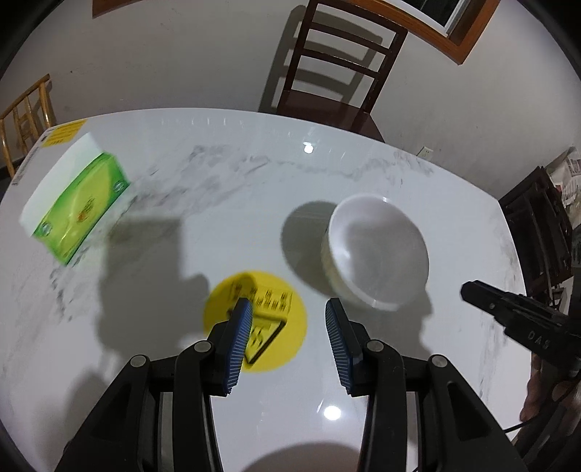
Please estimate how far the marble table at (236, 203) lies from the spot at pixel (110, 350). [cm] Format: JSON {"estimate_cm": 21.1}
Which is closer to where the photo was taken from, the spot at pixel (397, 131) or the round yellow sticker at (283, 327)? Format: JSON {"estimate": "round yellow sticker at (283, 327)"}
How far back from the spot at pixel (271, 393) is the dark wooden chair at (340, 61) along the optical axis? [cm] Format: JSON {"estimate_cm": 37.2}
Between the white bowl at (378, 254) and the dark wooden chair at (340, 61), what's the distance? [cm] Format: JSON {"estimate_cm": 69.7}
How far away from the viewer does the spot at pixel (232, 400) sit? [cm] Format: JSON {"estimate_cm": 16.1}
